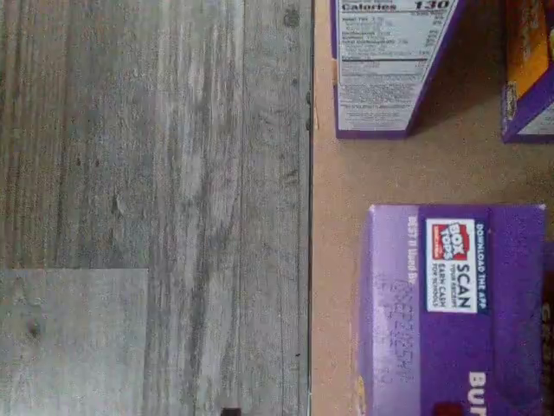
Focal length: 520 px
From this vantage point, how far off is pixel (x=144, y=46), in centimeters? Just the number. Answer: 45.4
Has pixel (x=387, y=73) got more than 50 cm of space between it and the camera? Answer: no
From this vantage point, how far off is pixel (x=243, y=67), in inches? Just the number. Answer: 17.4
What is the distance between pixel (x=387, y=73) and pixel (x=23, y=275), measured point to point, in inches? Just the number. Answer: 13.8
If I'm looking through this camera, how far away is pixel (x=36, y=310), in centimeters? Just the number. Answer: 43.4
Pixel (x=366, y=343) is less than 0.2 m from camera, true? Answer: yes
